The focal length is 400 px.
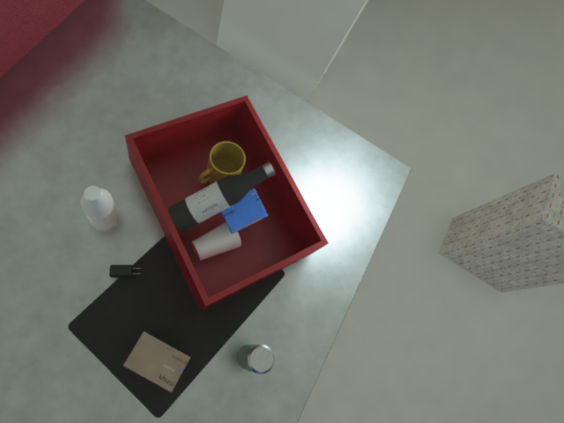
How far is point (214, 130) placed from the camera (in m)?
1.002

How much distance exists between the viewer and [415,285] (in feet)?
6.860

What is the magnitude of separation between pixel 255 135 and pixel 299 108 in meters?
0.219

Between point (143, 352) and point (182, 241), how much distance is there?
0.961 ft

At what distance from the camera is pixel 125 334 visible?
81.7 centimetres

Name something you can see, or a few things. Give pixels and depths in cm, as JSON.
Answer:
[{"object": "charger", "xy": [122, 271], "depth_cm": 83.4}, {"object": "cup", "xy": [216, 242], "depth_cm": 86.9}, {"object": "box", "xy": [157, 361], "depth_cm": 67.7}, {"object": "mug", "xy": [223, 160], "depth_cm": 99.6}]

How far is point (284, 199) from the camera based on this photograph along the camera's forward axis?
3.163ft

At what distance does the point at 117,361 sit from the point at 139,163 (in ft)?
1.359

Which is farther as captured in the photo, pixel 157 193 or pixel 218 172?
pixel 218 172

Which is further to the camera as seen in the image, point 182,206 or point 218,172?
point 218,172

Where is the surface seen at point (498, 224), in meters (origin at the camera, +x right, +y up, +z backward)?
(0.971, -0.057, -1.857)

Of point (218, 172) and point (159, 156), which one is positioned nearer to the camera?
point (218, 172)

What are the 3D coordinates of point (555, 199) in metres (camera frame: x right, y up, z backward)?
(1.090, 0.048, -1.663)

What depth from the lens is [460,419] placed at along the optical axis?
1.934 metres

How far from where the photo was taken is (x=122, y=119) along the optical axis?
96.4 cm

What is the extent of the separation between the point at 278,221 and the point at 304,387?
38.5 cm

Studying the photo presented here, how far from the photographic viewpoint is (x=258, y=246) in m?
0.957

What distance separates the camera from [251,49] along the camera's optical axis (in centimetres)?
205.2
